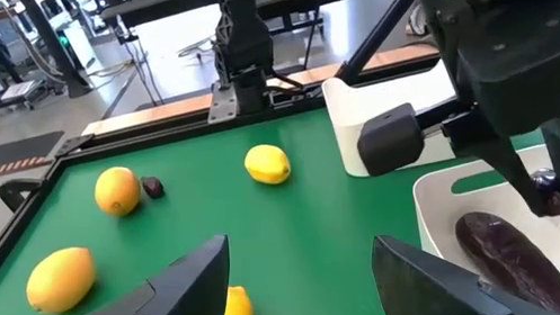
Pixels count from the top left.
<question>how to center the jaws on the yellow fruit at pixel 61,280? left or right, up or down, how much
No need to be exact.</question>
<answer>Left: 0.23 metres and down: 0.16 metres</answer>
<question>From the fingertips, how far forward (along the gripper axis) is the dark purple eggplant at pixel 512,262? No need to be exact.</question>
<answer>0.15 metres</answer>
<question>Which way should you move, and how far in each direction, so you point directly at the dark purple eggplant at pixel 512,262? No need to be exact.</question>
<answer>Right: 0.17 metres and down: 0.09 metres</answer>
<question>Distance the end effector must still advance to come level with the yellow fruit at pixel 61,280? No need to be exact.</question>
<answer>0.22 metres</answer>
